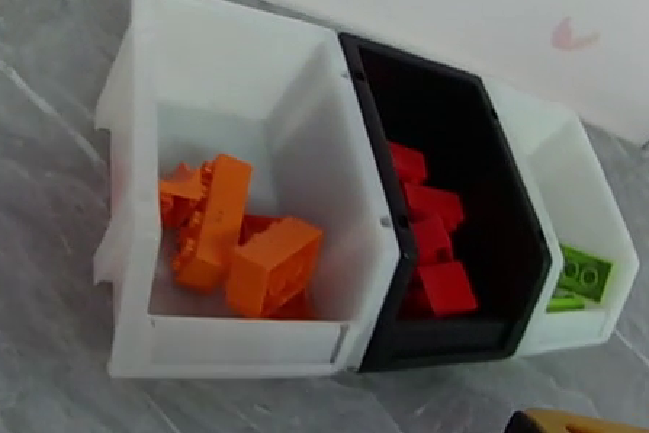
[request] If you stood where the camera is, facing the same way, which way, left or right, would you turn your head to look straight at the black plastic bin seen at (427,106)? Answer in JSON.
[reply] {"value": "right"}
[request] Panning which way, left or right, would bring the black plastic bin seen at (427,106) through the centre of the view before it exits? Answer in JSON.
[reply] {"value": "right"}
